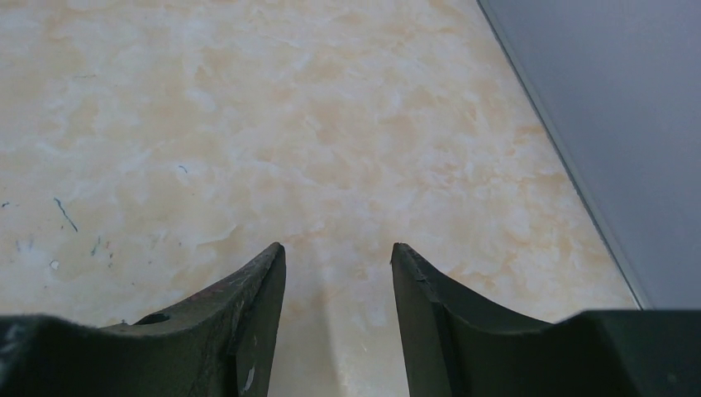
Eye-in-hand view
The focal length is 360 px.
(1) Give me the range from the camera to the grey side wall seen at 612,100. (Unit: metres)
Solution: 0.344m.
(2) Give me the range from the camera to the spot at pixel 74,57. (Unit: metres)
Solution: 0.241m.
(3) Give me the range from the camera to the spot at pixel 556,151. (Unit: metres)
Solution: 0.340m.
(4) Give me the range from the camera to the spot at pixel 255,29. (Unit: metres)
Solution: 0.296m.
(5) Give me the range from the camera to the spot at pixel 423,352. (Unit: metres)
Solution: 0.094m.
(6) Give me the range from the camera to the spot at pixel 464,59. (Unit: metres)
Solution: 0.353m.
